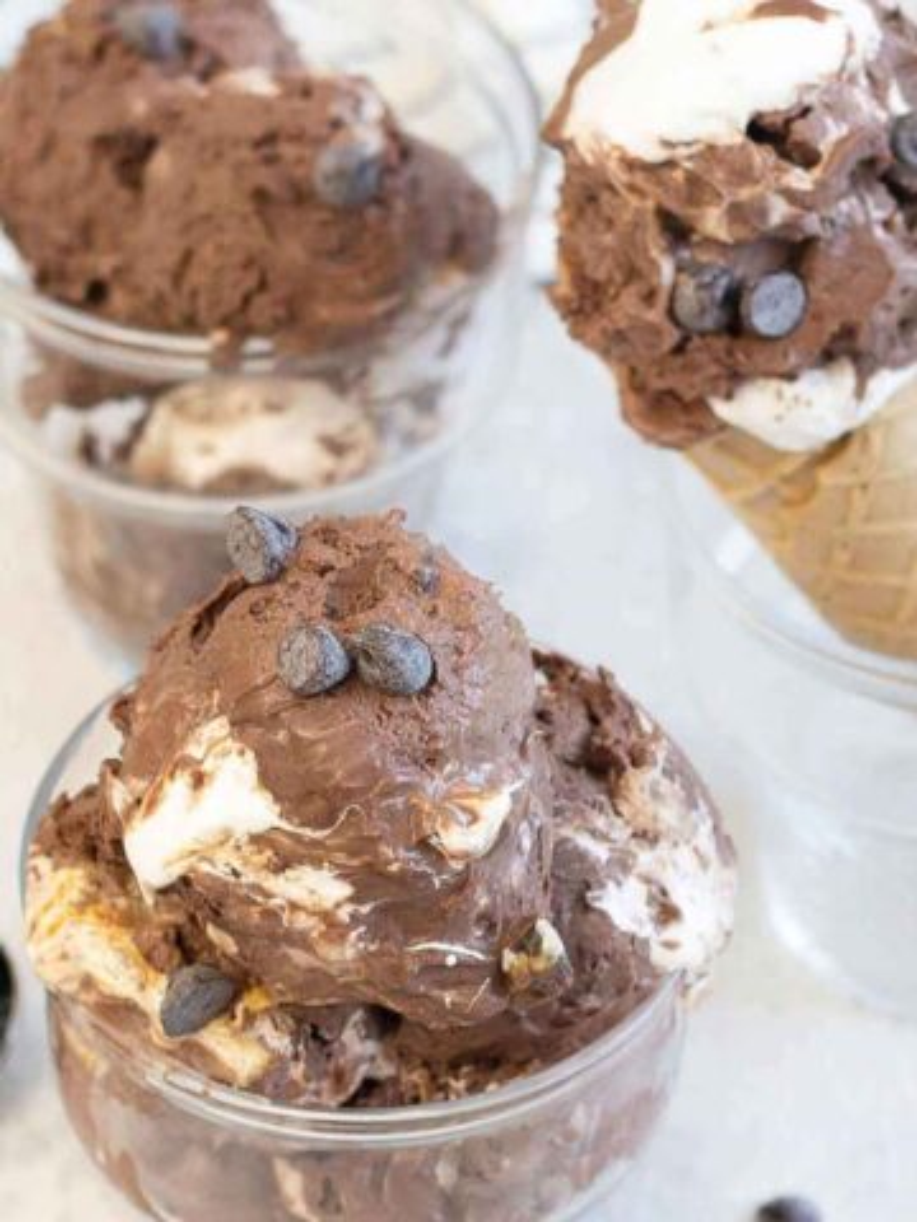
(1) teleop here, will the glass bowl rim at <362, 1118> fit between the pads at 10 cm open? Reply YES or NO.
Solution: YES.
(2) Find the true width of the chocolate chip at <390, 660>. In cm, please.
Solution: About 1 cm across.
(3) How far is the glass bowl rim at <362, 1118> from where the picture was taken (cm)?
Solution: About 41 cm.
